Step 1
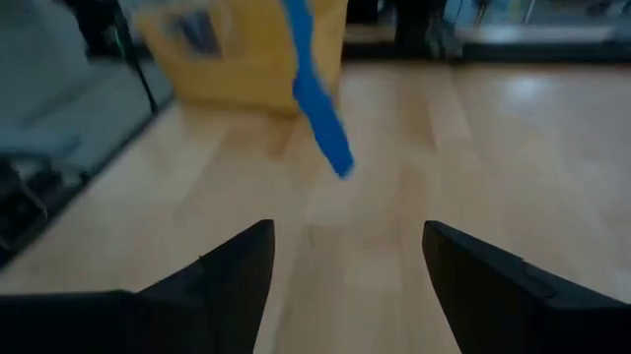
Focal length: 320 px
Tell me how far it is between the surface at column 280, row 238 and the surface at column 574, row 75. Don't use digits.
fifty-one centimetres
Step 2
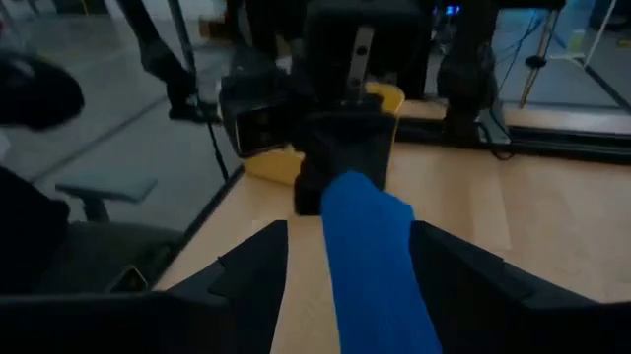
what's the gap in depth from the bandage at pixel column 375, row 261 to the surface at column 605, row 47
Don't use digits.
two hundred ninety-five centimetres
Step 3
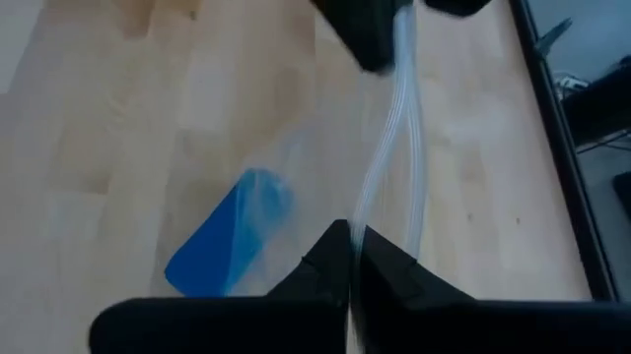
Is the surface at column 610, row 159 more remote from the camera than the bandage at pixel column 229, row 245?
yes
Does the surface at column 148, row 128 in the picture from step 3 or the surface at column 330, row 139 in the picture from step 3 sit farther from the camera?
the surface at column 330, row 139 in the picture from step 3
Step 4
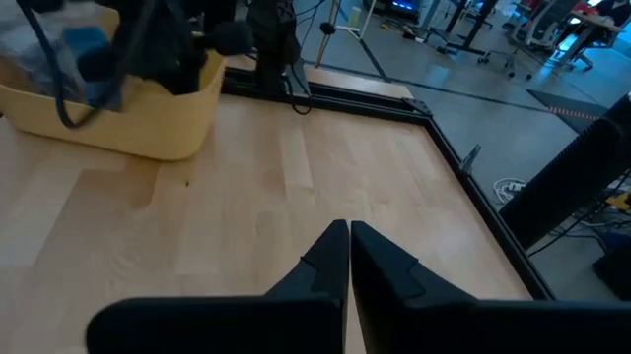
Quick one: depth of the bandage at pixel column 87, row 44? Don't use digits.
thirty-two centimetres
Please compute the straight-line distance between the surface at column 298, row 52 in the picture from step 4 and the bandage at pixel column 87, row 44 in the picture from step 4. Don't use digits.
thirty-four centimetres
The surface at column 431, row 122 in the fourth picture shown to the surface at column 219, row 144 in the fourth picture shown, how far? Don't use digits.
forty-seven centimetres
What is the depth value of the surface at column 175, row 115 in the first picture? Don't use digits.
forty-five centimetres
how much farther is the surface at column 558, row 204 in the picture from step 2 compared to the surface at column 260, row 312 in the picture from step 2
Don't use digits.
thirty-eight centimetres
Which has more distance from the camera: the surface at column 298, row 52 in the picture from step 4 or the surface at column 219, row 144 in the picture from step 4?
the surface at column 298, row 52 in the picture from step 4
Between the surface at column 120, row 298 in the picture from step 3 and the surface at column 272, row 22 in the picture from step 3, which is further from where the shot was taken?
the surface at column 272, row 22 in the picture from step 3
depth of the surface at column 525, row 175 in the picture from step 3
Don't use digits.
forty centimetres
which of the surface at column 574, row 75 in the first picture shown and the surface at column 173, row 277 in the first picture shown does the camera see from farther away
the surface at column 574, row 75 in the first picture shown
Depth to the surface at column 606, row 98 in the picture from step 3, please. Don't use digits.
seventy-nine centimetres
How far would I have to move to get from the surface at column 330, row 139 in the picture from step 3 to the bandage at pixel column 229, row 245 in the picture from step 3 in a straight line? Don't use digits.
fifteen centimetres
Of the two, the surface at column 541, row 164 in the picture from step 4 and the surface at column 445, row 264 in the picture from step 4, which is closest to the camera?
the surface at column 445, row 264 in the picture from step 4
